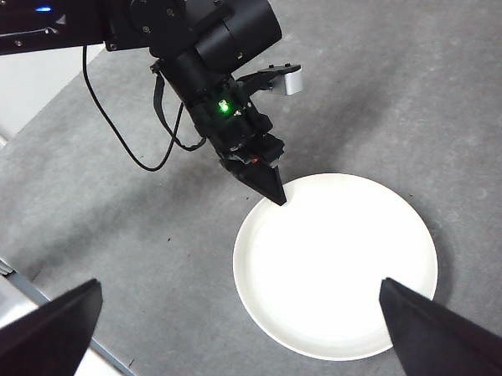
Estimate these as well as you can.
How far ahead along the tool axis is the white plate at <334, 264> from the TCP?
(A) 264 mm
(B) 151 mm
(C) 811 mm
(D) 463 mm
A
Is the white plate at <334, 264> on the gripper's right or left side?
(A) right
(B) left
A
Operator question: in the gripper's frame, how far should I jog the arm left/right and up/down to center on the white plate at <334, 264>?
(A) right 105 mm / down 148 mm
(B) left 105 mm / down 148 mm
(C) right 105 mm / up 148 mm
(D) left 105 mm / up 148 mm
A
